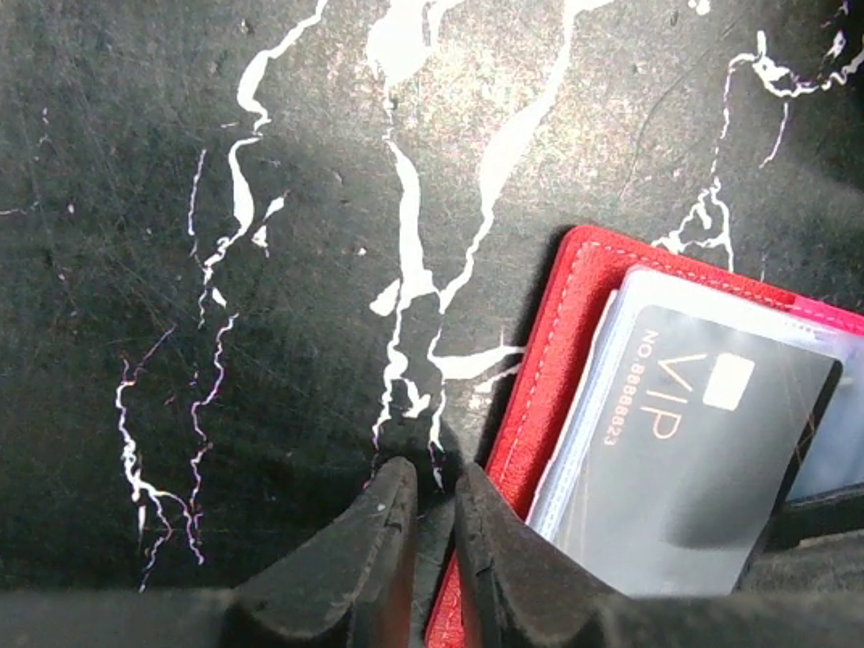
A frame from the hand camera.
Guess how far the red card holder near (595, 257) is from the lens. Round it.
Answer:
~0.14 m.
How far am I from the dark credit card, measured at the fingertips? Round it.
Answer:
~0.07 m.
Give the horizontal offset in the image from the fingertips to the red card holder. Round it.
Answer:
Right 0.03 m.
